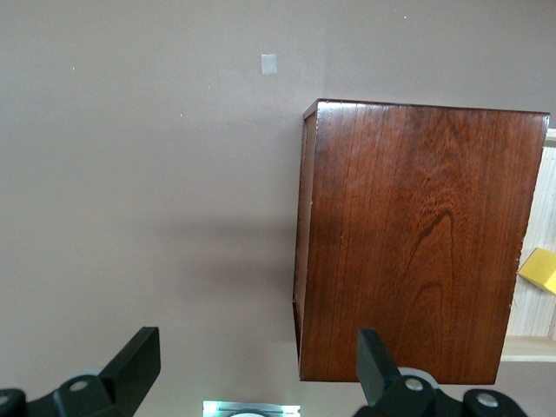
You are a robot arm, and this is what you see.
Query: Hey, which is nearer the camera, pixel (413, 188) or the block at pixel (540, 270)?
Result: pixel (413, 188)
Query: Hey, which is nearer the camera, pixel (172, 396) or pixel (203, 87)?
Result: pixel (203, 87)
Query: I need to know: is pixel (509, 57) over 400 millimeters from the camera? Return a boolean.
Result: true
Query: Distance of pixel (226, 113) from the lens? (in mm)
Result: 558 millimeters
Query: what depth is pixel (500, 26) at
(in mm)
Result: 541 millimeters
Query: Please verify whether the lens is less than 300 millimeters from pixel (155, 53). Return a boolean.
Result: false
